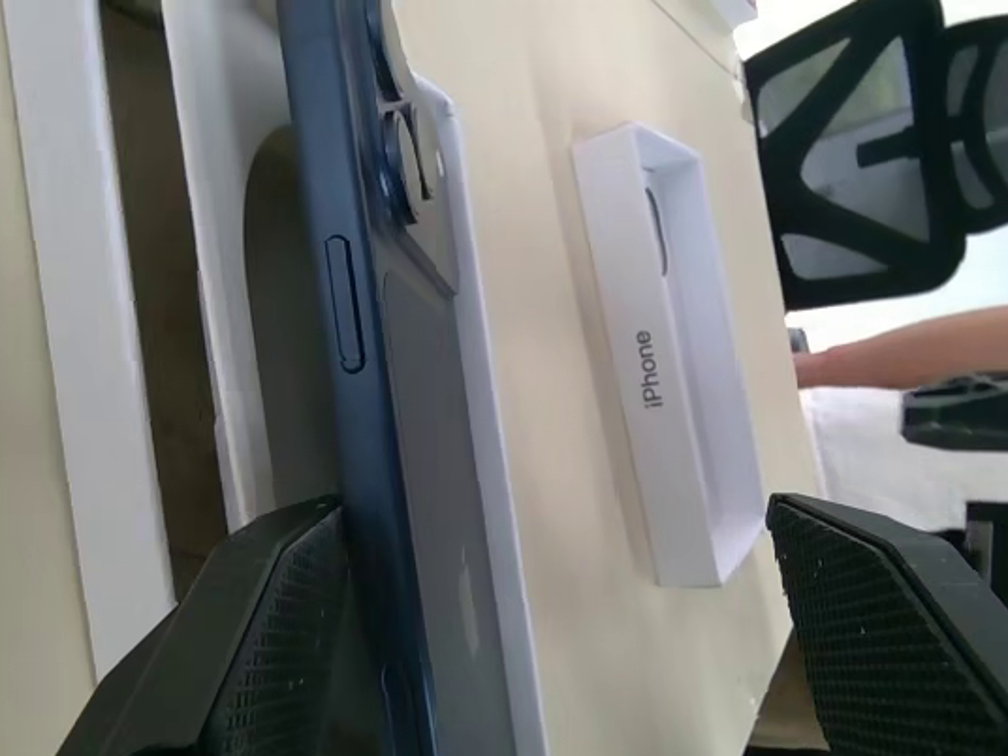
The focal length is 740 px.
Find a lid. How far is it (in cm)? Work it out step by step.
Location: (674, 377)
Endpoints: (630, 125), (720, 583)
Size in the image = sqrt((720 - 630)^2 + (583 - 125)^2) = 467 px
True size: about 18.0 cm
Distance from the camera = focal length * true size / size in the image = 740 * 18.0 / 467 = 28.5 cm
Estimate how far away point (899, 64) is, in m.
1.11
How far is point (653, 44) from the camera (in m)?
0.38
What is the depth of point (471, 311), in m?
0.17
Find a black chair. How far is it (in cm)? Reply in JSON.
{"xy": [890, 153], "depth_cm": 116.7}
